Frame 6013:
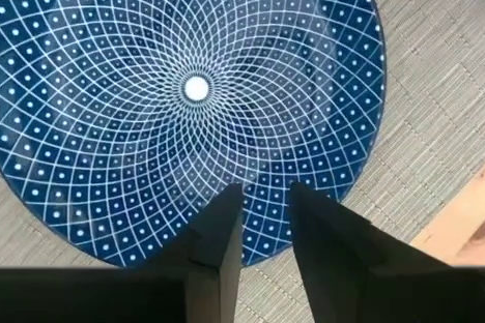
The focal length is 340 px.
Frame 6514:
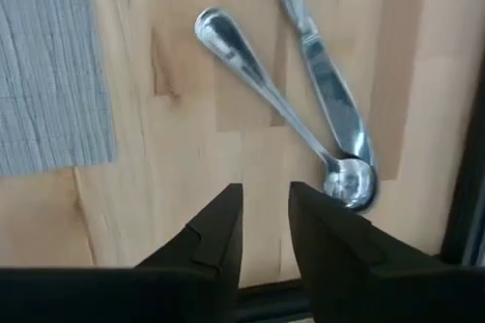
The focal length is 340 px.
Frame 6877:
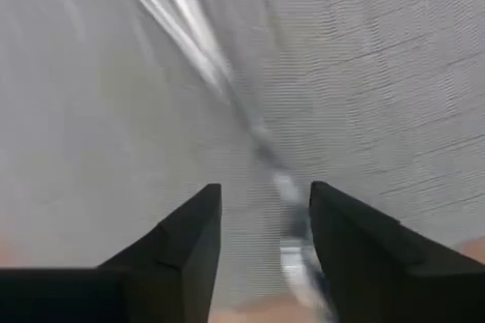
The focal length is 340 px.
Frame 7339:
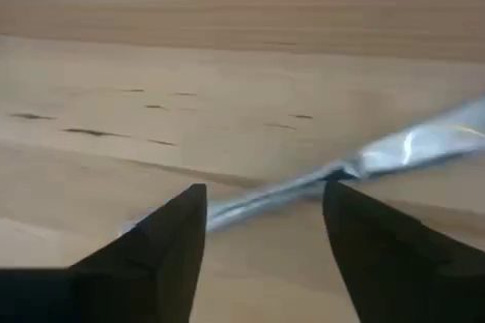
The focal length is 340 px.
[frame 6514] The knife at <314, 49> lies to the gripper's right.
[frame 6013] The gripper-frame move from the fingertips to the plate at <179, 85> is 2 inches to the left, 1 inch up and 4 inches forward.
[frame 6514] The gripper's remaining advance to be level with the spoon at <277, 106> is 4 inches.
